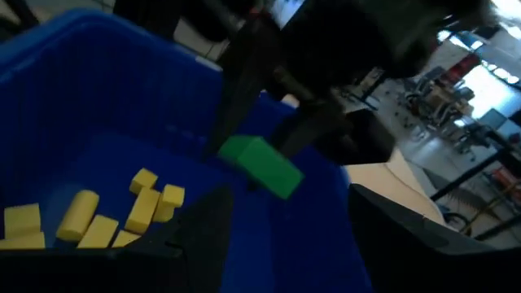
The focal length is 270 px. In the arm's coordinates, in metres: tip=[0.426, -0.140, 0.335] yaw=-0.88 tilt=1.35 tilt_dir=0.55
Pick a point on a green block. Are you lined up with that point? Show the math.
Green block: pixel (260, 167)
Spot straight below the gripper: below the image
Offset right in the image ≈ -0.009 m
Offset up in the image ≈ 0.018 m
Image right, in the arm's axes = (cos(yaw), sin(yaw)) = (cos(-0.88), sin(-0.88)) = (0.637, -0.771)
Image up, in the arm's axes = (-sin(yaw), cos(yaw)) = (0.771, 0.637)
Move = offset right × image right + offset up × image up = -0.009 × (0.637, -0.771) + 0.018 × (0.771, 0.637) = (0.008, 0.018) m
Target = tip + move = (0.426, -0.140) + (0.008, 0.018) = (0.434, -0.122) m
Distance to move = √(0.008² + 0.018²) = 0.01970 m
Lined up (within 0.02 m)? 0.01970 < 0.02, so yes
